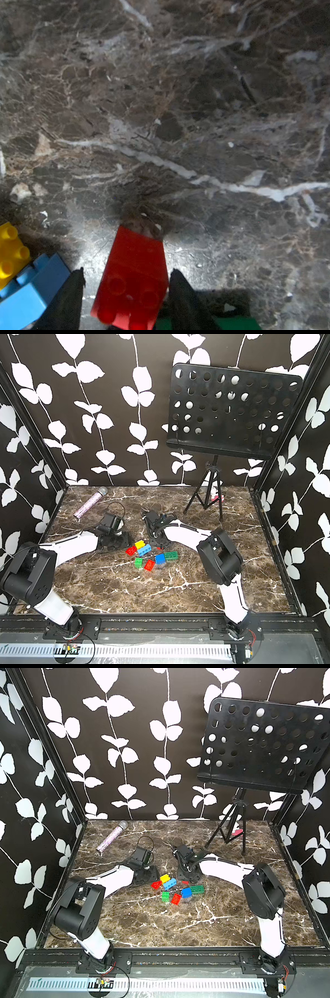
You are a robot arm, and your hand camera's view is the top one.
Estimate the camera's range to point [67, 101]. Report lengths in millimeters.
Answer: Point [67, 101] sits about 112 mm away.
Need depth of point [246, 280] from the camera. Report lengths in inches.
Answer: I'd say 5.4 in.
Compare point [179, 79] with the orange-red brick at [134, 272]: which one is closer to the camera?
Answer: The orange-red brick at [134, 272] is closer.
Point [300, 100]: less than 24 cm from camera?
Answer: yep
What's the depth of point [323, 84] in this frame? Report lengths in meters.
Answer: Depth: 0.128 m.
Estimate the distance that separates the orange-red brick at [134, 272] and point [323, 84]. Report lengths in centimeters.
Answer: That's roughly 14.2 cm.
